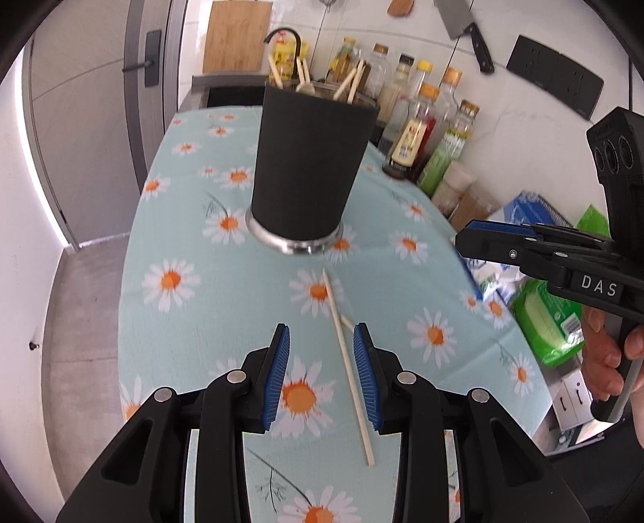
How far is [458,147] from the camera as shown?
1.153 ft

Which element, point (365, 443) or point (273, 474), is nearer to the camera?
point (273, 474)

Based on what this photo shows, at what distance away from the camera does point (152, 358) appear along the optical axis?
0.161 m

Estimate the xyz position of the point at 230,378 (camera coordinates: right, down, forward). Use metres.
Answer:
(-0.033, 0.038, 0.077)

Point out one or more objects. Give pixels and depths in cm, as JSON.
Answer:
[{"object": "flowered tabletop", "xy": [193, 225], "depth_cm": 26.0}, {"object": "black holder", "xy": [310, 161], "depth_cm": 19.3}, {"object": "single pale chopstick", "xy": [347, 362], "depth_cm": 20.1}]

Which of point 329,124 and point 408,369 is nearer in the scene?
point 329,124

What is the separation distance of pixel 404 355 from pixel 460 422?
165mm

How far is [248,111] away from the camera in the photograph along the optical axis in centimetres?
55.0

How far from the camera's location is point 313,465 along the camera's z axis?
0.467 feet

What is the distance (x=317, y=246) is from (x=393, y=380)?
21.1 cm

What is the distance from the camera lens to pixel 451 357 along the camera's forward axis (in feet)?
0.747

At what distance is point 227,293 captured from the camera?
0.219 meters

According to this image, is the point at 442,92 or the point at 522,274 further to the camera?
the point at 442,92

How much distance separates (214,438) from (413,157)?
48.2 centimetres

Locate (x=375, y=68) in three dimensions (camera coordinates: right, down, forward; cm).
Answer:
(12.1, -47.0, 43.4)

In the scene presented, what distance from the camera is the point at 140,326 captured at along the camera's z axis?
173mm

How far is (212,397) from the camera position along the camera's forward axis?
67 mm

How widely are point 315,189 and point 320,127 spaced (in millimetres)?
61
